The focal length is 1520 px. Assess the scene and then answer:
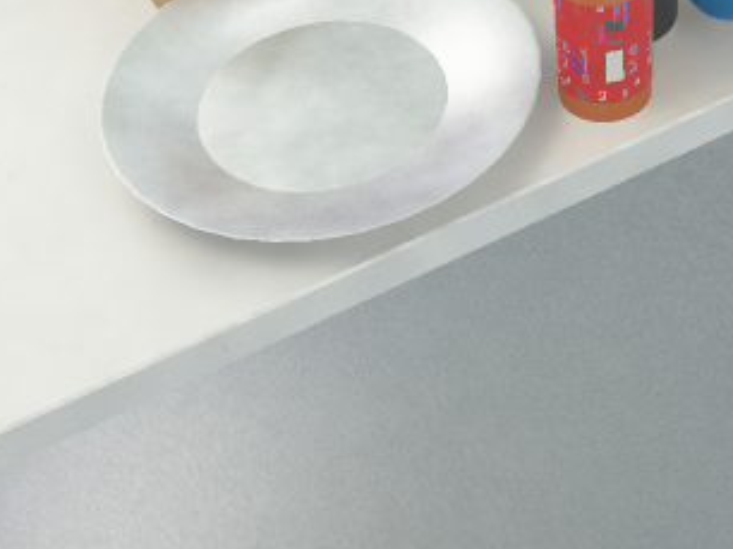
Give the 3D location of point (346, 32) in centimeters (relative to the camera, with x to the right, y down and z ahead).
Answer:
(-1.3, -15.4, 96.3)

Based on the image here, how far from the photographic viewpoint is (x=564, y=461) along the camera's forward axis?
1.74m

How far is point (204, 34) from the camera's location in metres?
0.97

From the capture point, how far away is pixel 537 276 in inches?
75.93

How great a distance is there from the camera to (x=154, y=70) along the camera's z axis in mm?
945

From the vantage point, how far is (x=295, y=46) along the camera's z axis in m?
0.96

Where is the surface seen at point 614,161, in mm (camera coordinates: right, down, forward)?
(142, -65, 874)

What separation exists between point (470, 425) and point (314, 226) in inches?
39.03

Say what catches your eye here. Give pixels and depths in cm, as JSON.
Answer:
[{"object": "bottle", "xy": [602, 3], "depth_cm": 81.9}]

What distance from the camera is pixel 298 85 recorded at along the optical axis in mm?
935

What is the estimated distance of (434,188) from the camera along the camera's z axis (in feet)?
2.75

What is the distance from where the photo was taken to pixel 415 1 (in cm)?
96.4
